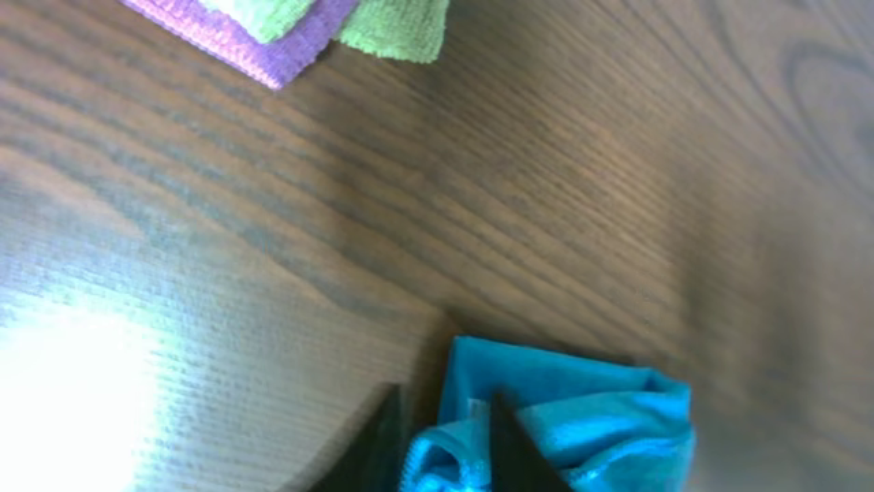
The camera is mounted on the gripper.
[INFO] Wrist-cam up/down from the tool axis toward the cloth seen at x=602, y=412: Down.
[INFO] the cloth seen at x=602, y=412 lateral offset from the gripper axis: 7.6 cm to the right.
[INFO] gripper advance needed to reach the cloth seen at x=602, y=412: 7.9 cm.
